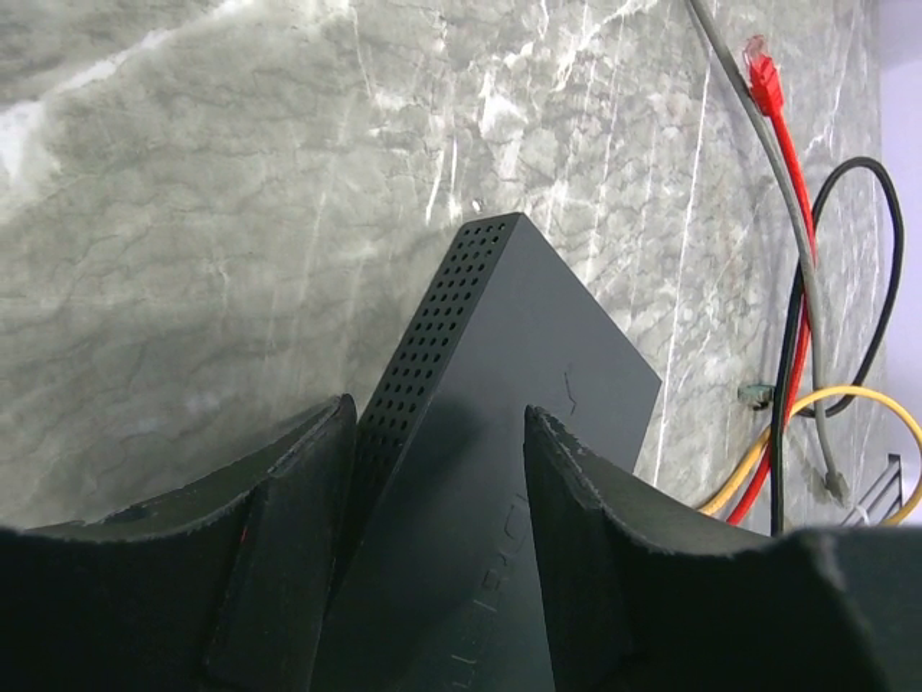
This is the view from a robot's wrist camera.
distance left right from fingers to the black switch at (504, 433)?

Right: 0.7 in.

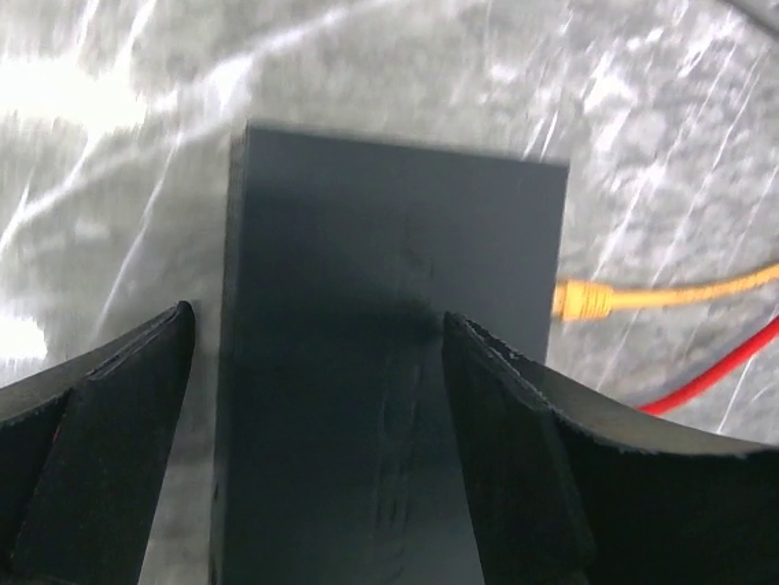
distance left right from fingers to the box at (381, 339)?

Right: 0.7 in.

